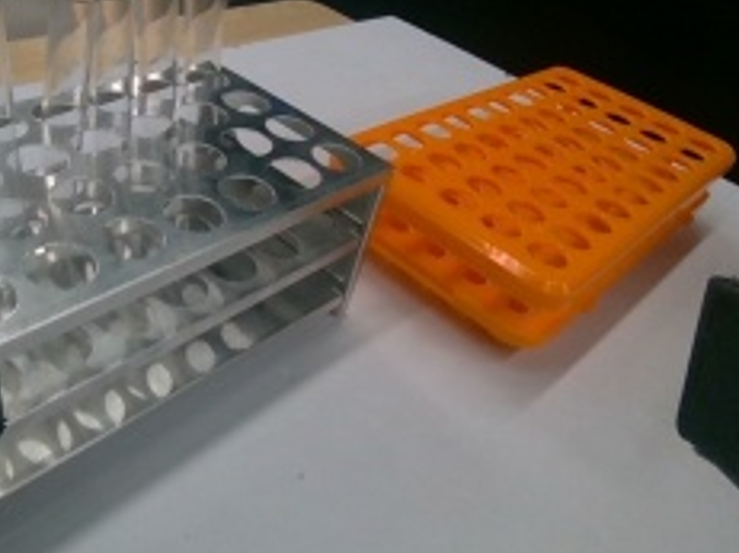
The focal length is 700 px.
In this photo, of point column 452, row 27 and point column 523, row 87, the one closer to the camera is point column 523, row 87.
In this photo, of point column 116, row 180 and point column 708, row 177, the one closer to the camera is point column 116, row 180.
Point column 222, row 394 sits 10 inches from the camera.
The depth of point column 519, row 385 exceeds that of point column 439, row 468 by 2 inches.
Straight-line distance, point column 116, row 180 to point column 222, row 394: 4 inches.
The vector from point column 519, row 385 to point column 708, row 177 has a length of 7 inches.
